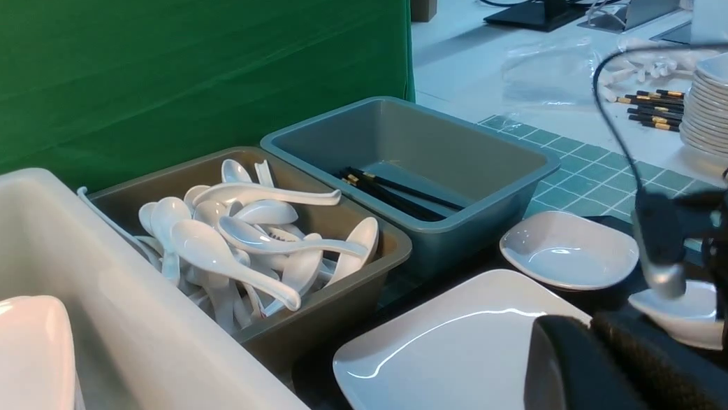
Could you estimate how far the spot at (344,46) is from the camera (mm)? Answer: 848 millimetres
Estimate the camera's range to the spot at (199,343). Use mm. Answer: 398 millimetres
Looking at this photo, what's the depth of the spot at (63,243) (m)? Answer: 0.554 metres
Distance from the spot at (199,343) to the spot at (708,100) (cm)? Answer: 75.4 centimetres
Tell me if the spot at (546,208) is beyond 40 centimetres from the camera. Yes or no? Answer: yes
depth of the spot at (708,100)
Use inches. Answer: 33.6 inches
